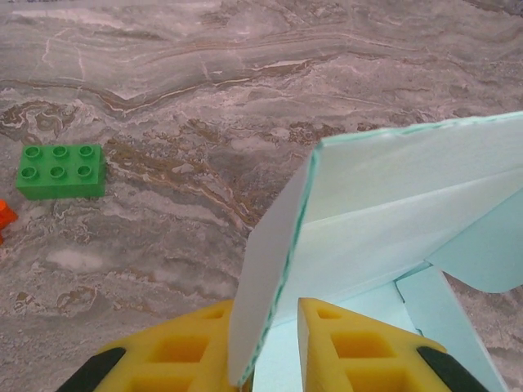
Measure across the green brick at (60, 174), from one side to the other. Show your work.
Physical size ≈ 3.6 cm
Opposite edges: (60, 145), (61, 198)
Apparent size = √((61 − 60)² + (198 − 145)²) = 53 px
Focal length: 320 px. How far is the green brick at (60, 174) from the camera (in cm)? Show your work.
Distance from the camera = focal length × physical size ÷ apparent size = 320 × 3.6 ÷ 53 = 21.7 cm
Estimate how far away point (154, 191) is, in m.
0.239
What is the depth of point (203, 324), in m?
0.073
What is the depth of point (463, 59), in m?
0.413
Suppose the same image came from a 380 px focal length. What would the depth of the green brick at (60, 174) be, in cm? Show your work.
Distance from the camera = focal length × physical size ÷ apparent size = 380 × 3.6 ÷ 53 = 25.8 cm
